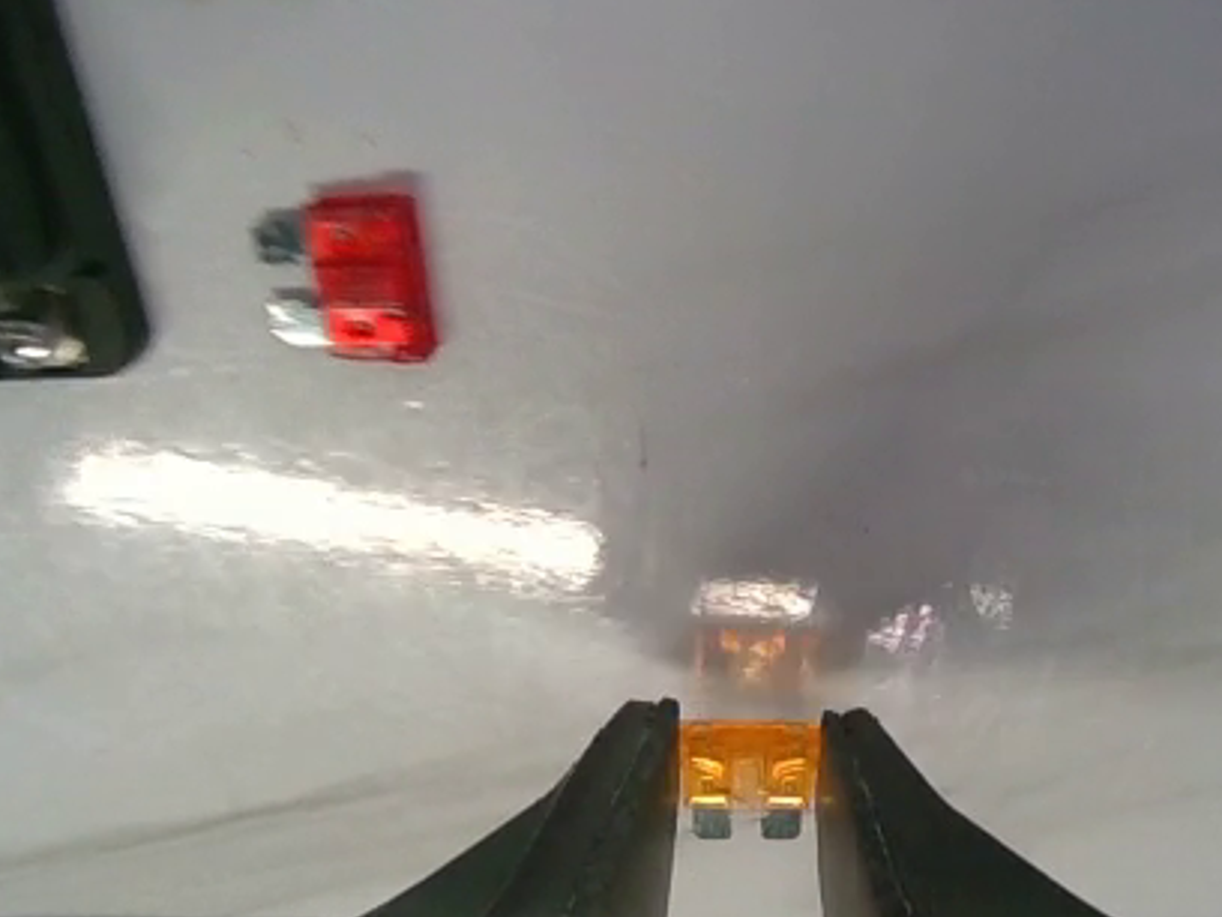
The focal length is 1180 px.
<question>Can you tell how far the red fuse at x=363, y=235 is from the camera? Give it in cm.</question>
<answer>About 13.0 centimetres</answer>
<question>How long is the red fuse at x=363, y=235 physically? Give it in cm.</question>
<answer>About 1.9 centimetres</answer>
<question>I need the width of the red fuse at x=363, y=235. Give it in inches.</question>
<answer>About 0.5 inches</answer>
